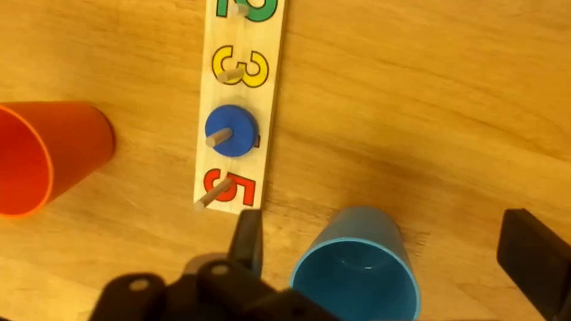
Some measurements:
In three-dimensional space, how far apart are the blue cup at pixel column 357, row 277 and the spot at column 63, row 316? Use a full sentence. Between the blue cup at pixel column 357, row 277 and the spot at column 63, row 316, the distance is 29.1 cm.
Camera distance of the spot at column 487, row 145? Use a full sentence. The spot at column 487, row 145 appears at a camera distance of 29.9 cm.
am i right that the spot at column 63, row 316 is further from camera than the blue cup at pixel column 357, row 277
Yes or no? yes
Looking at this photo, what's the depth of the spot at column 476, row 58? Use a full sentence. The distance from the camera to the spot at column 476, row 58 is 28.7 cm.
